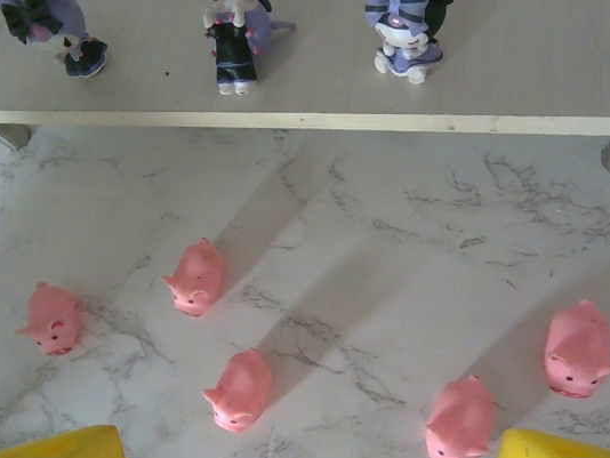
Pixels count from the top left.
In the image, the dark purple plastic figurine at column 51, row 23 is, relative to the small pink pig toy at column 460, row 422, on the left.
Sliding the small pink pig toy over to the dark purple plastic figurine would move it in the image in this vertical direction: up.
